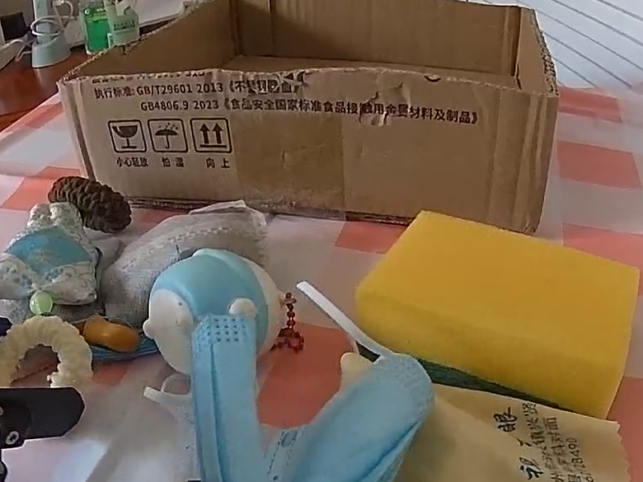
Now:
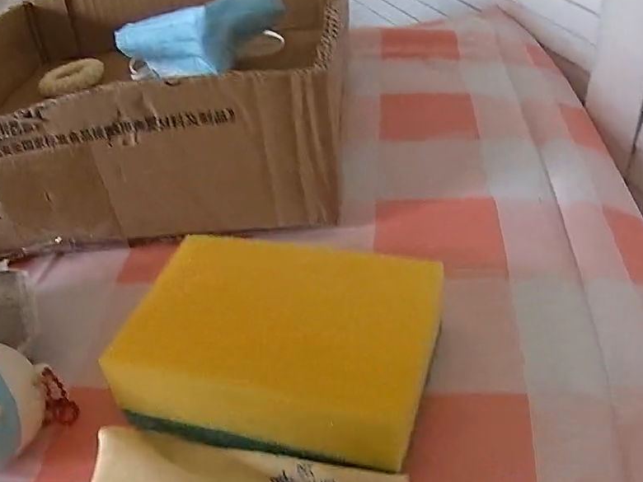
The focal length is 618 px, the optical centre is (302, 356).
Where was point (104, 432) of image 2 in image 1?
[346, 357]
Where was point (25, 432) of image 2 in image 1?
[265, 342]
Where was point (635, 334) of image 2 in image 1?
out of view
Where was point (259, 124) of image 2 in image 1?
[495, 131]
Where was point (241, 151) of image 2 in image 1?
[473, 151]
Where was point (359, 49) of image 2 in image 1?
hidden
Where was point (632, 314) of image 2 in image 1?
out of view
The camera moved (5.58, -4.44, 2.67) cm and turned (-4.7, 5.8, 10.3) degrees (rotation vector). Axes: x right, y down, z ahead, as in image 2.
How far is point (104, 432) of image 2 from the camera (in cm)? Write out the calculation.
Same point in image 1: (346, 357)
Lens distortion: too large to triangulate
Depth ≈ 19.4 cm
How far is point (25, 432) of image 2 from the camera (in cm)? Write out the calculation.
Same point in image 1: (265, 342)
Lens distortion: too large to triangulate
Depth ≈ 19.0 cm
